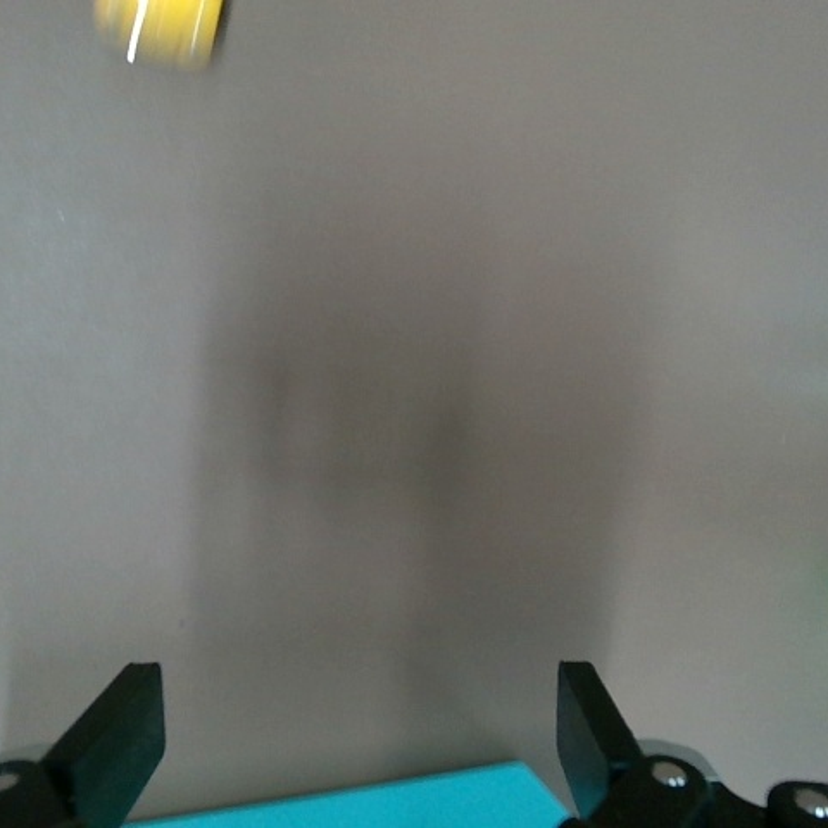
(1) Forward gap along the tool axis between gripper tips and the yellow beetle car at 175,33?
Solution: About 14.3 centimeters.
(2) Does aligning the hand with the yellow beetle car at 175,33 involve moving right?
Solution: No.
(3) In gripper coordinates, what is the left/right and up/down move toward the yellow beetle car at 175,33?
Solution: 8.9 centimeters left; 21.9 centimeters up.
